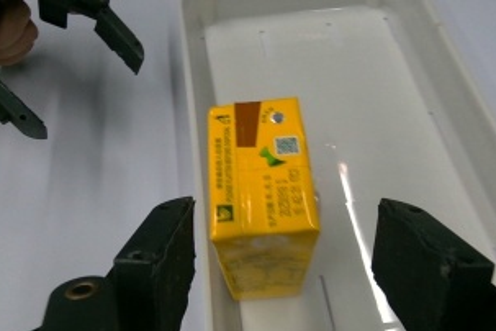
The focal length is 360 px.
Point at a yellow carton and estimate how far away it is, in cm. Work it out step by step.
Pixel: (266, 225)
Edges: (210, 204), (313, 194)
Span in the image = sqrt((313 - 210)^2 + (204 - 194)^2) = 103 px
Physical span: about 3.9 cm
Distance from the camera = focal length * physical span / span in the image = 360 * 3.9 / 103 = 13.6 cm
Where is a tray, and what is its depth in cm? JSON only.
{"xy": [408, 143], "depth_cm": 26.5}
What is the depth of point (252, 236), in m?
0.13
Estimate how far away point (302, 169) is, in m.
0.14
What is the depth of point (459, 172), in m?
0.25
